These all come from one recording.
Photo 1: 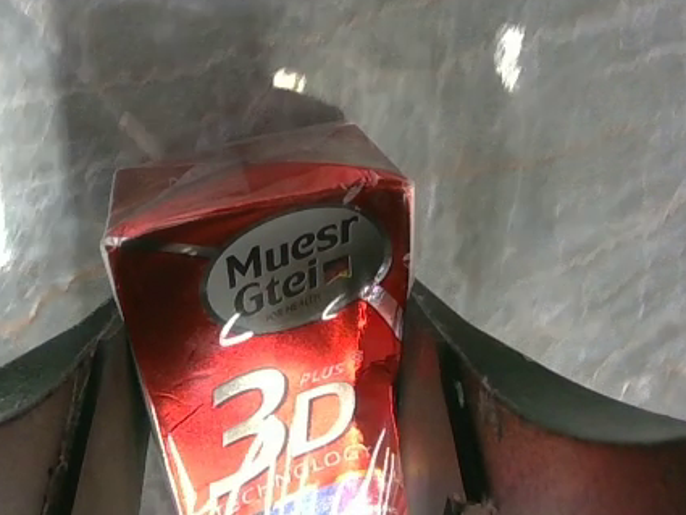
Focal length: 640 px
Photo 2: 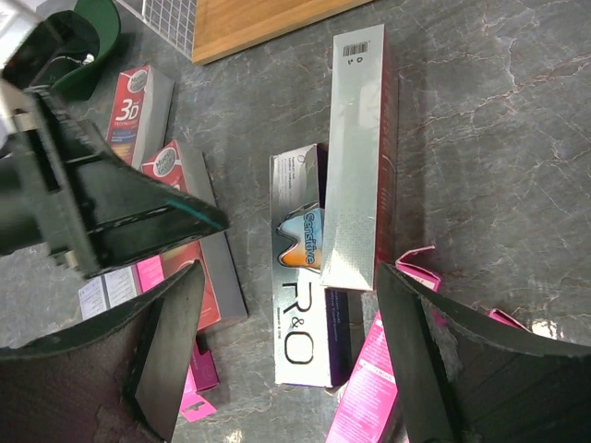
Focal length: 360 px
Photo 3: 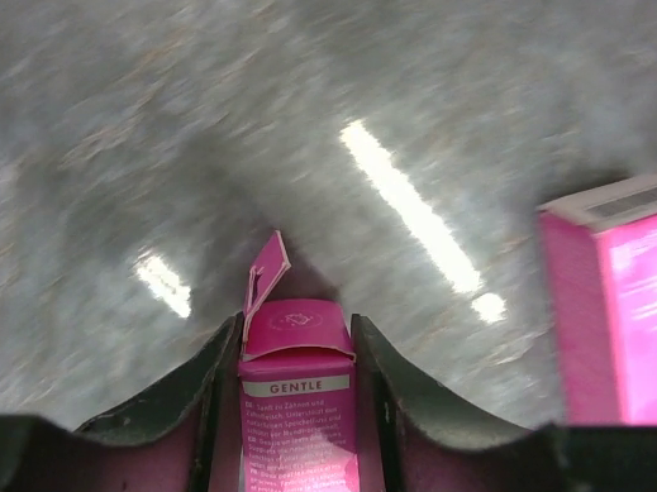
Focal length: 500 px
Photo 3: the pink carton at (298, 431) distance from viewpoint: 119 mm
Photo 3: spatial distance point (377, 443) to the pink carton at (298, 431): 34 mm
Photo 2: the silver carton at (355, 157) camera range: 255 mm
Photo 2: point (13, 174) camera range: 201 mm
